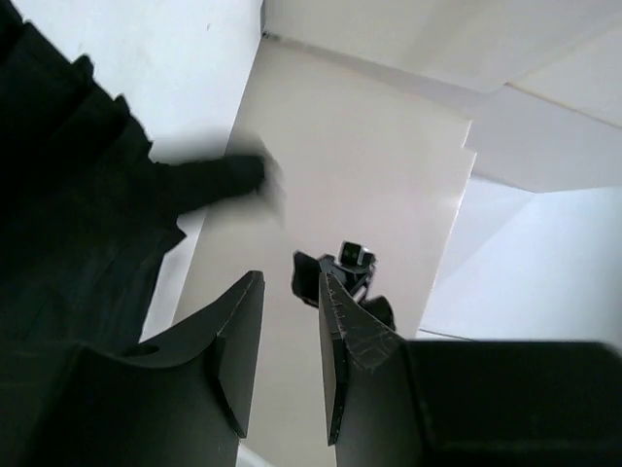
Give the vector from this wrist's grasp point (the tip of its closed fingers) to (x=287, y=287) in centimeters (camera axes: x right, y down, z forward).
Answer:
(-3.4, 10.4, 77.0)

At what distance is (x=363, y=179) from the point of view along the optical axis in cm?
92.4

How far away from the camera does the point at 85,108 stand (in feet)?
0.696

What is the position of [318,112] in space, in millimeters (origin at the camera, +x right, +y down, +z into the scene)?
(35, -298, 913)

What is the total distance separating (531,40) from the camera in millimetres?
609

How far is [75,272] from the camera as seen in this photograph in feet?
0.838

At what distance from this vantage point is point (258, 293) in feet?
0.450

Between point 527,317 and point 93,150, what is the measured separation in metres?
1.648

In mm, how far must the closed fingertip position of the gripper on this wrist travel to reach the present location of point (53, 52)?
160

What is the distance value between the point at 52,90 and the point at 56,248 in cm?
9.3

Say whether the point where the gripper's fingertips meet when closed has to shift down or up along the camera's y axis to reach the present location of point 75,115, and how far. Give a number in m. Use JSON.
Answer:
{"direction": "up", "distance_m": 0.083}

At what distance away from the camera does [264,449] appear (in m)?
0.924

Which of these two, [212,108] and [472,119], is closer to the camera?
[212,108]

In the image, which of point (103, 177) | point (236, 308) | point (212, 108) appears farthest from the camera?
point (212, 108)

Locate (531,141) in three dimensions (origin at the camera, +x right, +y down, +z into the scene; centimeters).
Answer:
(57.5, -24.1, 95.5)

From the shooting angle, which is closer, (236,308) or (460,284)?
(236,308)

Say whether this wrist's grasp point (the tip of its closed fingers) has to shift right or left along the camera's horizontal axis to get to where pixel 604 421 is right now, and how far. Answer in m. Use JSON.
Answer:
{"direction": "right", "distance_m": 0.029}

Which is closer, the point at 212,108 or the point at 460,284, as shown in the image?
the point at 212,108

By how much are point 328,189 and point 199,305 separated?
41.2 centimetres

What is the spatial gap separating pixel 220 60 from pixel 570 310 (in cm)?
162.2

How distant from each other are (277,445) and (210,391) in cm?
98.3

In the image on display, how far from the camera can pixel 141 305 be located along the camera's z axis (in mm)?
439

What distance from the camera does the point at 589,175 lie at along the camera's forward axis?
1.041 metres

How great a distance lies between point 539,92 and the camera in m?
0.749

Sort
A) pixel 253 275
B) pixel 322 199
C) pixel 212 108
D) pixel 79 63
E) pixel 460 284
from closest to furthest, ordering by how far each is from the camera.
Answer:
pixel 253 275
pixel 79 63
pixel 212 108
pixel 322 199
pixel 460 284

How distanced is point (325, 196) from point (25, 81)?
30.32 inches

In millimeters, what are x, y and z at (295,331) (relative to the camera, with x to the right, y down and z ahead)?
(-19, 227, 923)
